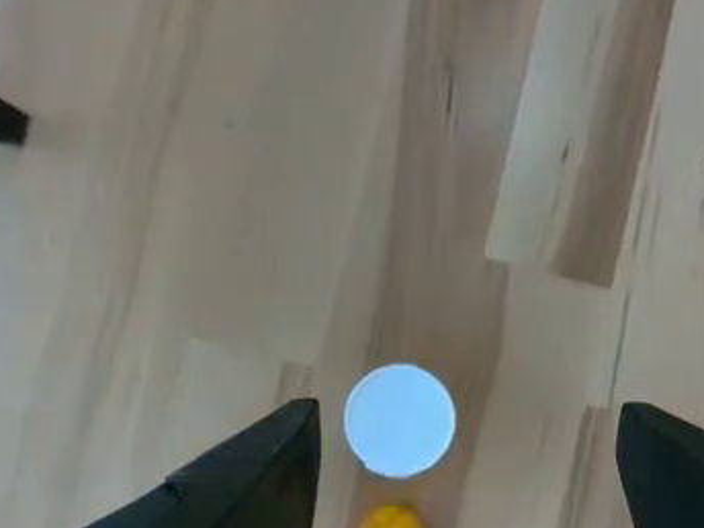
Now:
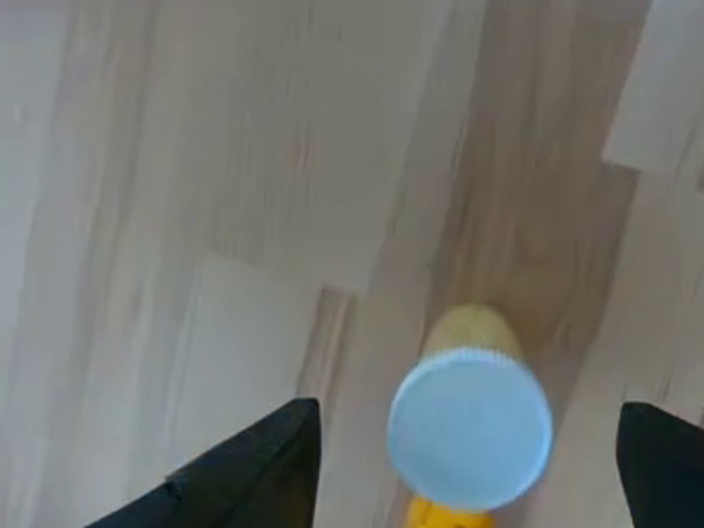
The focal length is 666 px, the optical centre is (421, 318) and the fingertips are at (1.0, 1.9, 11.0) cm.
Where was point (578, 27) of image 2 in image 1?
[459, 170]
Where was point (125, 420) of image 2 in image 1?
[119, 476]
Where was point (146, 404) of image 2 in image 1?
[137, 461]
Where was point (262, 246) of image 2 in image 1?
[235, 332]
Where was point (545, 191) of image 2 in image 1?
[445, 282]
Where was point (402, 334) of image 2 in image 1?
[346, 397]
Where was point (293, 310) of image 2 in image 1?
[259, 381]
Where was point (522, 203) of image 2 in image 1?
[430, 293]
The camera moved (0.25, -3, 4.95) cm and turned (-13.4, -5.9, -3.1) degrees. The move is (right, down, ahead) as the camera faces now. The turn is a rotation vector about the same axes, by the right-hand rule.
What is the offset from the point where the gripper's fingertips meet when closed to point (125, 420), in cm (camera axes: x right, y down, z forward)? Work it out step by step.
Match in image 1: (119, 476)
Lens distortion: small
With the camera's turn undone = (119, 476) rotated by (13.4, 5.9, 3.1) degrees = (201, 301)
Disparity in y = 301 - 420 = -119 px
Pixels from centre = 301 - 318 = -17 px
Depth = (focal length · move down - pixels from centre · move ahead) / disparity = (666 · (-3) - (-17) · 4.95) / (-119) = (-1998 - (-84.15)) / (-119) = -1913.85 / (-119) = 16.1 cm
Right of the camera = (x - centre x) · depth / focal length = (125 - 421) · 16.1 / 666 = -7.2 cm
Down from the camera = (y - centre y) · depth / focal length = (420 - 318) · 16.1 / 666 = 2.5 cm
From the fingertips = (right, down, depth) - fingertips = (-7.2, 2.5, 16.1) - (1.0, 1.9, 11.0) = (-8.2, 0.6, 5.1) cm
Would closing now pinch that exact spot? no
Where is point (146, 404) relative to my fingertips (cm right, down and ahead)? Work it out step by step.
Match in image 1: (137, 461)
Lens distortion: small
With the camera's turn undone = (137, 461) rotated by (13.4, 5.9, 3.1) degrees = (217, 288)
Disparity in y = 288 - 404 = -116 px
Pixels from centre = 288 - 318 = -30 px
Depth = (focal length · move down - pixels from centre · move ahead) / disparity = (666 · (-3) - (-30) · 4.95) / (-116) = (-1998 - (-148.5)) / (-116) = -1849.5 / (-116) = 15.9 cm
Right of the camera = (x - centre x) · depth / focal length = (146 - 421) · 15.9 / 666 = -6.6 cm
Down from the camera = (y - centre y) · depth / focal length = (404 - 318) · 15.9 / 666 = 2.1 cm
From the fingertips = (right, down, depth) - fingertips = (-6.6, 2.1, 15.9) - (1.0, 1.9, 11.0) = (-7.6, 0.2, 4.9) cm
Would closing now pinch that exact spot? no
